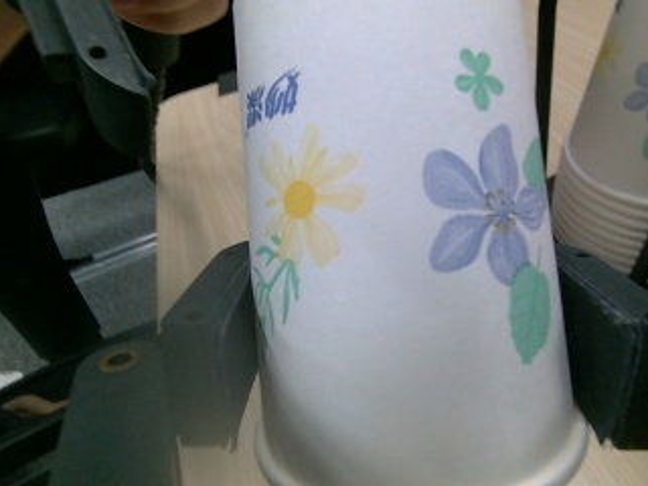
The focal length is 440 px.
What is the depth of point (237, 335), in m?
0.066
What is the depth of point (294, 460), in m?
0.063
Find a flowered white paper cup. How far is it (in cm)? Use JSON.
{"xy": [399, 233], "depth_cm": 5.5}
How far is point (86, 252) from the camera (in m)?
1.393
